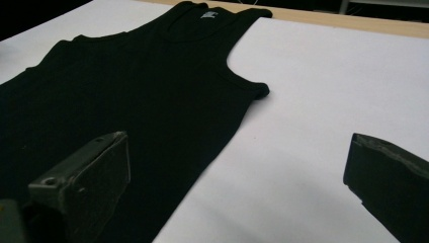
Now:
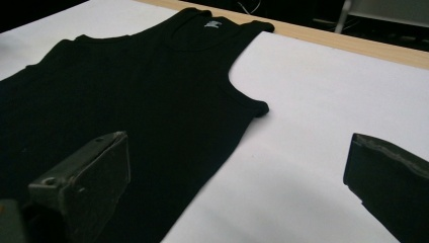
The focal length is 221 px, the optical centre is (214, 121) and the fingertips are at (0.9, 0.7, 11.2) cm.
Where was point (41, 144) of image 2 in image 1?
[41, 140]
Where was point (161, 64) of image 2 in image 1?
[158, 56]
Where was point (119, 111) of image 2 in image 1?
[117, 104]
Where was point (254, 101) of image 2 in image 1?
[253, 84]
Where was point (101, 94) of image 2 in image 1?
[99, 89]
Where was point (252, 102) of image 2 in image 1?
[251, 85]
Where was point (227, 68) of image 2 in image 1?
[225, 54]
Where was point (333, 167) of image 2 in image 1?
[335, 154]
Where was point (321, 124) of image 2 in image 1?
[324, 102]
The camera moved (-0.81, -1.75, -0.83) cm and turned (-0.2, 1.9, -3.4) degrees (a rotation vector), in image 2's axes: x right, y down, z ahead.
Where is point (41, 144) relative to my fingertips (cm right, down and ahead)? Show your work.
Same point in image 1: (41, 140)
Lens distortion: small
With the camera's turn undone = (41, 140) rotated by (0.2, -1.9, 3.4) degrees = (28, 129)
Shift in y = 129 - 144 = -15 px
Pixels from centre = 129 - 121 = 8 px
Depth = (focal length · move down - pixels from centre · move ahead) / shift = (221 · (-1.75) - 8 · (-0.83)) / (-15) = (-386.75 - (-6.64)) / (-15) = -380.11 / (-15) = 25.3 cm
Right of the camera ≈ -20.0 cm
Down from the camera ≈ 2.7 cm
From the fingertips = (right, down, depth) - fingertips = (-20.0, 2.7, 25.3) - (0.9, 0.7, 11.2) = (-20.9, 2.0, 14.1) cm
If I closed now, would that point be between the fingertips? no
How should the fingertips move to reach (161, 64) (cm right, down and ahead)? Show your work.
Same point in image 1: (158, 56)
Lens distortion: small
With the camera's turn undone = (158, 56) rotated by (0.2, -1.9, 3.4) degrees = (154, 51)
Shift in y = 51 - 64 = -13 px
Pixels from centre = 51 - 121 = -70 px
Depth = (focal length · move down - pixels from centre · move ahead) / shift = (221 · (-1.75) - (-70) · (-0.83)) / (-13) = (-386.75 - 58.1) / (-13) = -444.85 / (-13) = 34.2 cm
Right of the camera = (x - centre x) · depth / focal length = (161 - 214) · 34.2 / 221 = -8.2 cm
Down from the camera = (y - centre y) · depth / focal length = (64 - 121) · 34.2 / 221 = -8.8 cm
From the fingertips = (right, down, depth) - fingertips = (-8.2, -8.8, 34.2) - (0.9, 0.7, 11.2) = (-9.1, -9.5, 23.0) cm
If I closed now, would that point be between the fingertips? no
